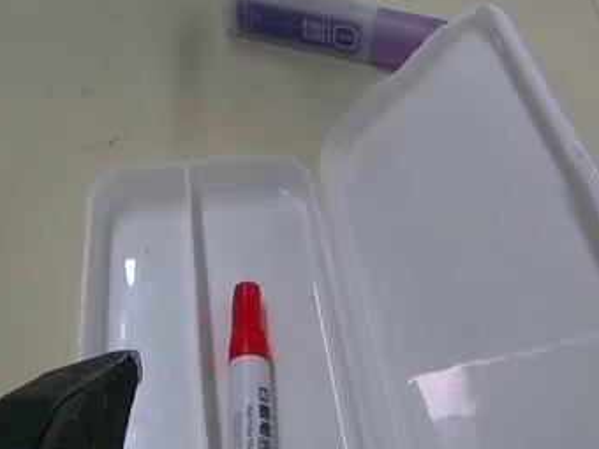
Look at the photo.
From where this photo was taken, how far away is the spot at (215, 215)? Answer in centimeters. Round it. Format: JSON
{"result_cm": 28}

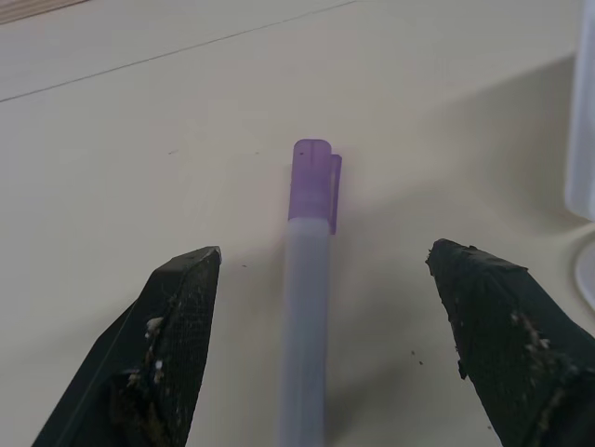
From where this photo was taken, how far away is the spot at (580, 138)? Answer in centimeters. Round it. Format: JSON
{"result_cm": 12}

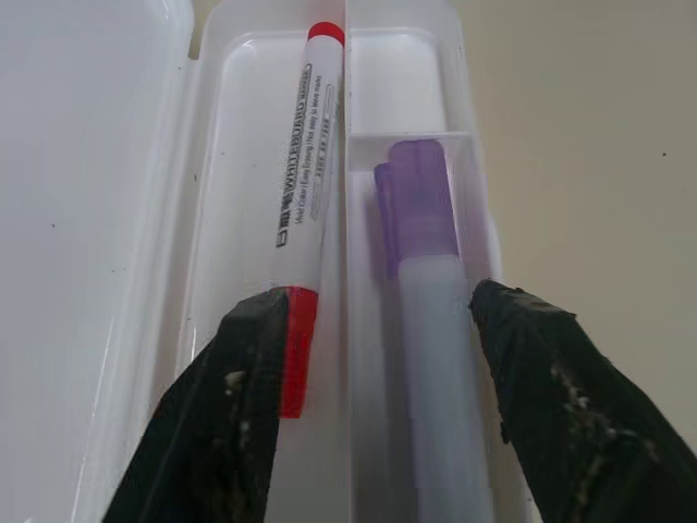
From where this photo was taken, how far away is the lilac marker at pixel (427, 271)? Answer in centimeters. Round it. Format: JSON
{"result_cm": 11}

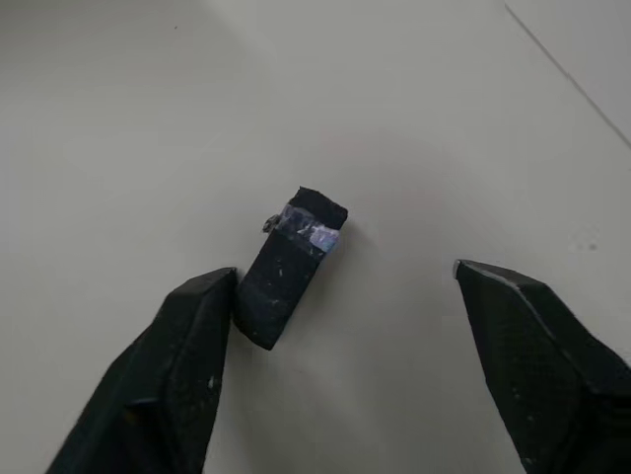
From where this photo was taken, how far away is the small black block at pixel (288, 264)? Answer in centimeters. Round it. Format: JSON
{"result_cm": 9}

